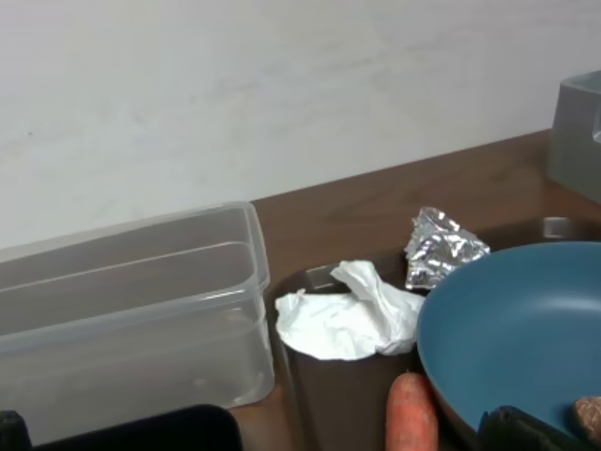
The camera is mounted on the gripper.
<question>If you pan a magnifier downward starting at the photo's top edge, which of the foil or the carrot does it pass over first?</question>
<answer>the foil</answer>
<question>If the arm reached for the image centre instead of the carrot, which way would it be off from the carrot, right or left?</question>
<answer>left</answer>
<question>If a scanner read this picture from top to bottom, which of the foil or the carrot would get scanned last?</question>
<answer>the carrot</answer>
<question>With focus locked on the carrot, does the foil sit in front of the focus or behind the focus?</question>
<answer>behind the focus</answer>
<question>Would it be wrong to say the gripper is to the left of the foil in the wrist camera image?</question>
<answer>no</answer>
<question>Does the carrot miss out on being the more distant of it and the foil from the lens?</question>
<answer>yes</answer>
